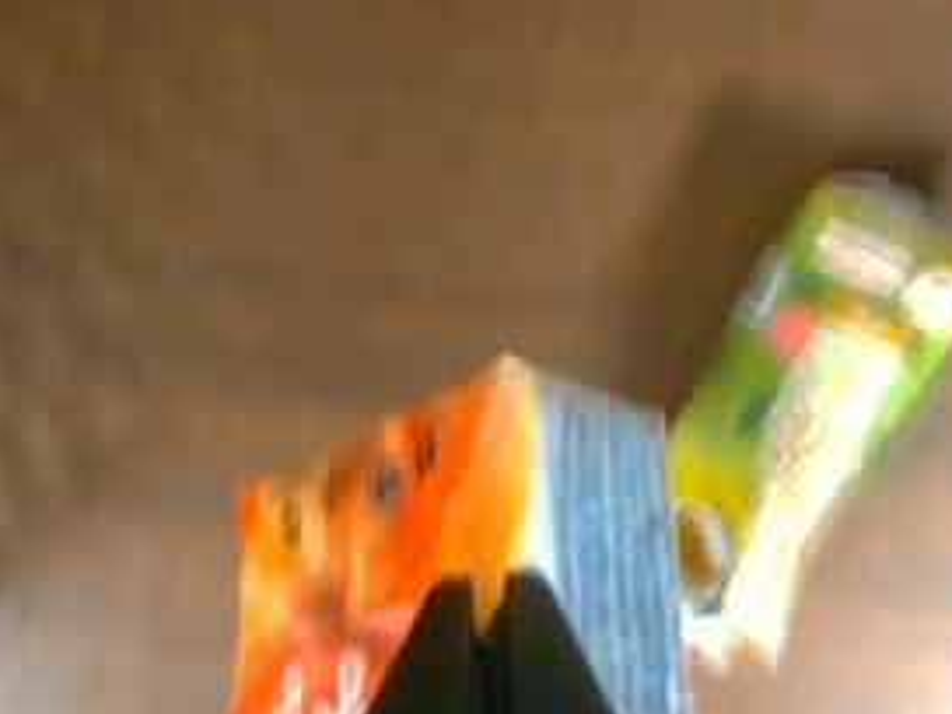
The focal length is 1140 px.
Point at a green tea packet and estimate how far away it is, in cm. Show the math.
Position in the image: (873, 285)
Edge pixels: (721, 344), (882, 443)
Apparent size = √((882 - 721)² + (443 - 344)²) = 189 px
Physical size ≈ 5.4 cm
Distance from the camera = focal length · physical size / apparent size = 1140 · 5.4 / 189 = 32.6 cm
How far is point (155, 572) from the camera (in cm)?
37.9
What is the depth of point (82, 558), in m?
0.38
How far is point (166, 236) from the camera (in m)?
0.37
